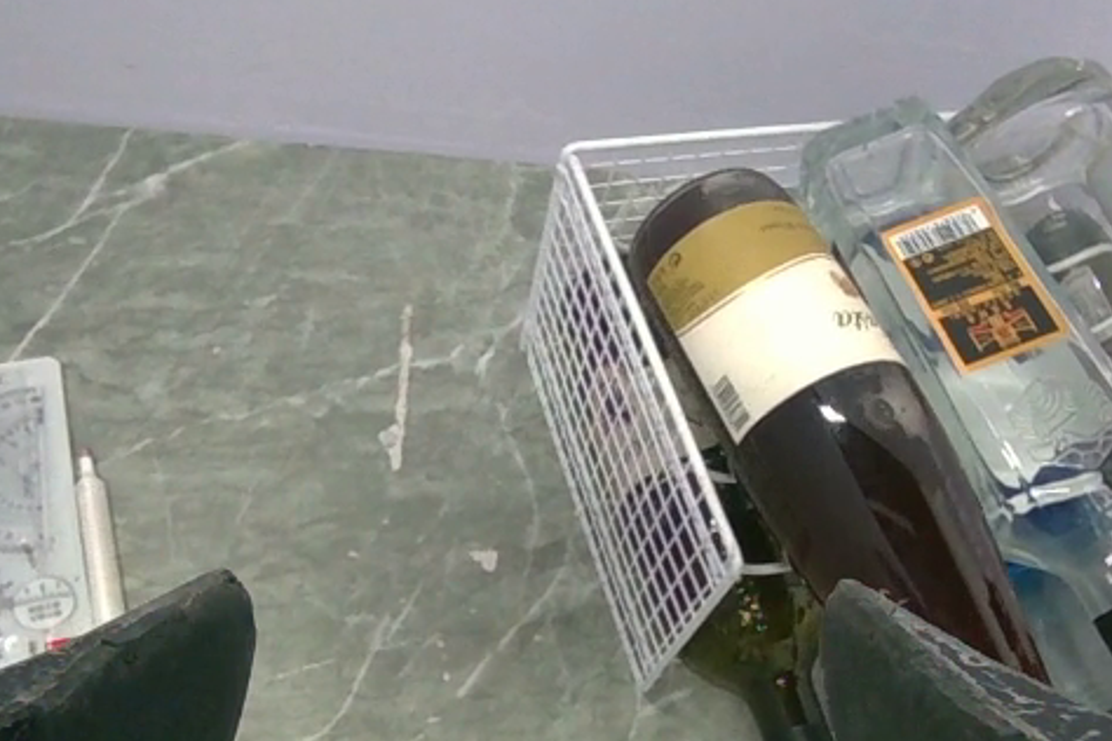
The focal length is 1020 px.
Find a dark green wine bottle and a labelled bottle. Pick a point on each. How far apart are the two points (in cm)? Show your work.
Dark green wine bottle: pixel (747, 655), depth ≈ 42.6 cm
Labelled bottle: pixel (836, 444), depth ≈ 34.7 cm
Offset in the image plane ≈ 8.8 cm
Depth offset = 42.6 − 34.7 = 7.9 cm
Straight-line distance = √(offset in the image plane² + depth offset²) = √(8.8² + 7.9²) = 11.8 cm
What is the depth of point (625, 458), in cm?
42.8
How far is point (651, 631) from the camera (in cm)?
43.8
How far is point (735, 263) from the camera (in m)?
0.374
